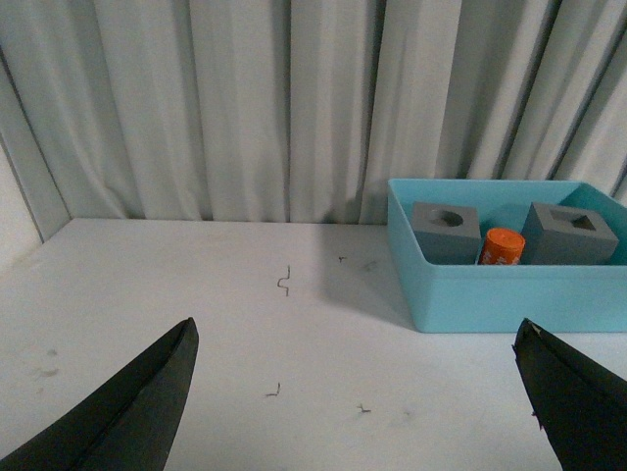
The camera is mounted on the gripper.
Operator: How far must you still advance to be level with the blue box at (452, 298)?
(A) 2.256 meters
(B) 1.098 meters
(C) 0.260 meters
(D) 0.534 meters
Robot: (C)
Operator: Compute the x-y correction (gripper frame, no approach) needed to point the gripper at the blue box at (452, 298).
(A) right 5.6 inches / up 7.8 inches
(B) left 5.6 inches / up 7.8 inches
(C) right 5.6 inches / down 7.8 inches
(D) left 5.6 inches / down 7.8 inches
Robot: (C)
